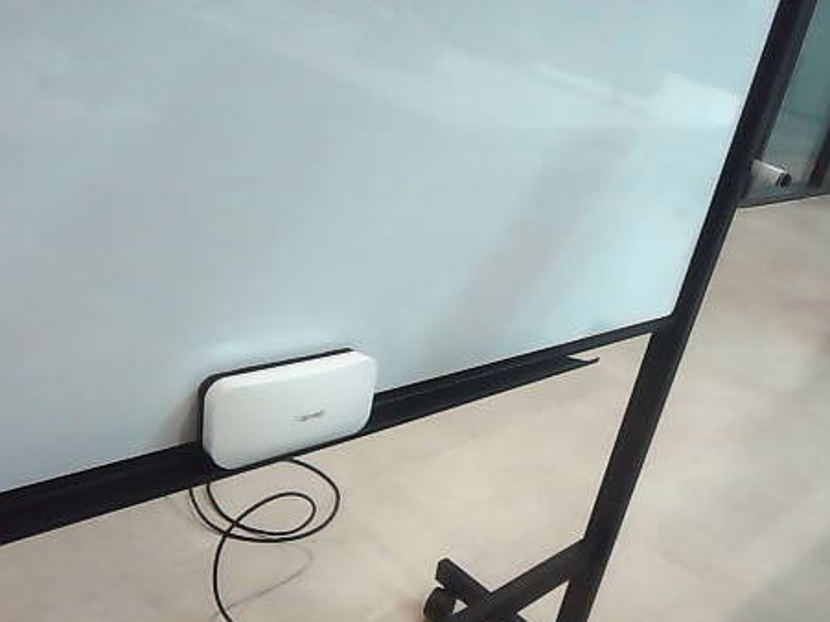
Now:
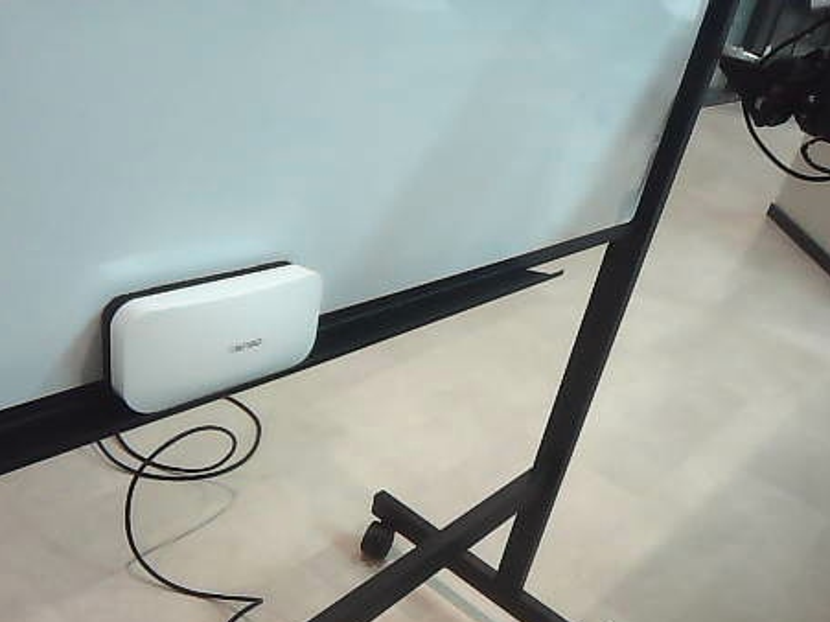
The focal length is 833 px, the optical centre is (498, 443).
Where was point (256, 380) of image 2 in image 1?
[317, 445]
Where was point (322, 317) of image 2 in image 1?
[380, 394]
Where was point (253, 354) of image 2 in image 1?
[315, 423]
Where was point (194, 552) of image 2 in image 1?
[271, 609]
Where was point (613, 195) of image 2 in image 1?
[658, 289]
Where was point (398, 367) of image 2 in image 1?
[470, 444]
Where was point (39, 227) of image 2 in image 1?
[155, 322]
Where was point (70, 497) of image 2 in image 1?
[167, 554]
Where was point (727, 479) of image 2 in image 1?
[791, 563]
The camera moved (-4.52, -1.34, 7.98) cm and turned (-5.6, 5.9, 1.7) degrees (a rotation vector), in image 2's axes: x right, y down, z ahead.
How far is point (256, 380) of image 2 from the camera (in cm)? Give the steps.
Match in image 1: (317, 445)
Lens distortion: small
Corrected for the turn = (317, 445) rotated by (5.6, -5.9, -1.7) degrees = (223, 369)
Disparity in x = 223 - 256 = -33 px
Pixels from centre = 223 - 498 = -275 px
Depth = (focal length * move right - pixels from centre * move ahead) / disparity = (833 * (-4.52) - (-275) * 7.98) / (-33) = (-3765.16 - (-2194.5)) / (-33) = -1570.66 / (-33) = 47.6 cm
